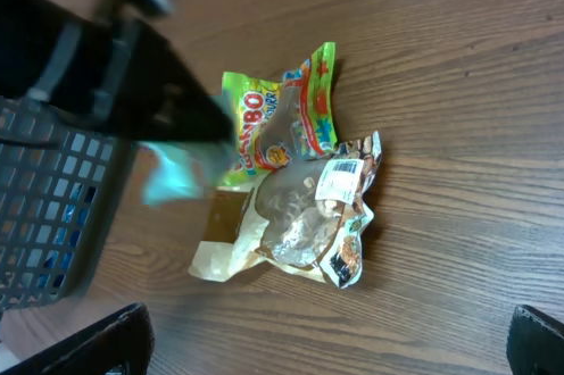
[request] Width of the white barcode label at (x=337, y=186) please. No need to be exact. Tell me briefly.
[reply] That'd be about 39mm.
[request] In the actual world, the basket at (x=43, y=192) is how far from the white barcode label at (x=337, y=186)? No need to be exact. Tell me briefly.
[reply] 464mm or so.
